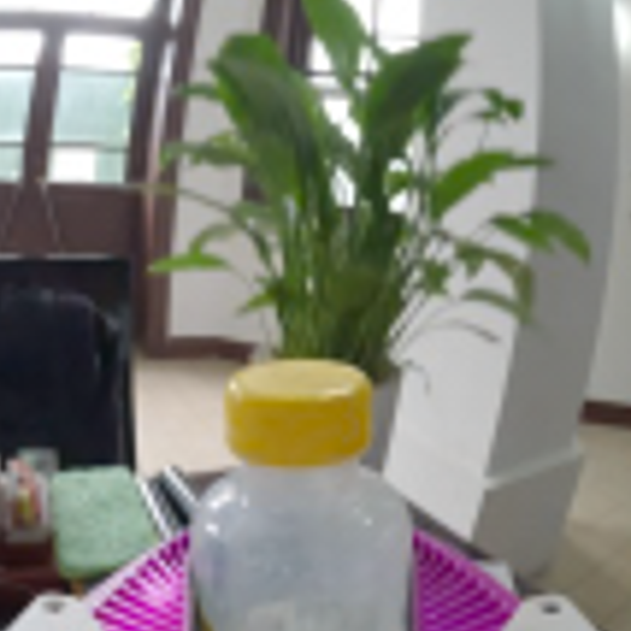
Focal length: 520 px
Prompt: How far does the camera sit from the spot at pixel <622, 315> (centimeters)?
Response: Approximately 274.6 centimeters.

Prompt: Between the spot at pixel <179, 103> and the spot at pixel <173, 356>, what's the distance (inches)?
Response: That's roughly 64.7 inches.

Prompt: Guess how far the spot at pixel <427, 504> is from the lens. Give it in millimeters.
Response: About 1286 millimeters from the camera.

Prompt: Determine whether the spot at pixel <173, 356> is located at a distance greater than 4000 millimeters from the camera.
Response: no

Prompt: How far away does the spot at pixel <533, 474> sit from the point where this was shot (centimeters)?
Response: It's about 122.9 centimeters away.

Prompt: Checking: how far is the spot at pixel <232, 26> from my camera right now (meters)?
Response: About 2.963 meters.

